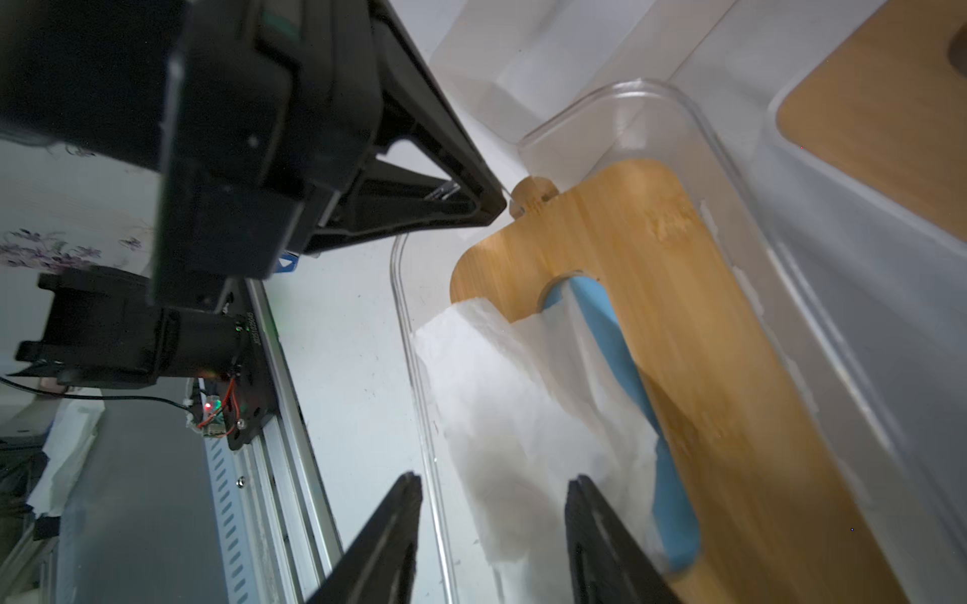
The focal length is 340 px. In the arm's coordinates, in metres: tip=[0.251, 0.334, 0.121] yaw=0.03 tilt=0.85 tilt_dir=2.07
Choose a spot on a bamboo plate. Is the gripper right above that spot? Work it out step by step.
Bamboo plate: at (680, 314)
Where the gripper would land: (502, 485)
Gap right in the picture ~ 0.055 m
Gap up in the picture ~ 0.050 m
Picture right, in the arm's axes = (cos(yaw), sin(yaw)) = (cos(0.03), sin(0.03)) = (1.000, 0.030)
Picture up, in the arm's axes = (-sin(yaw), cos(yaw)) = (-0.030, 1.000)
Move = gap right * picture right + gap up * picture up = 0.055 * (1.000, 0.030) + 0.050 * (-0.030, 1.000) = (0.053, 0.052) m
New position = tip + move = (0.251, 0.334) + (0.053, 0.052) = (0.304, 0.386) m
Length of the move = sqrt(0.053**2 + 0.052**2) = 0.074 m
Lined up (within 0.02 m)? 0.074 >= 0.02, so no
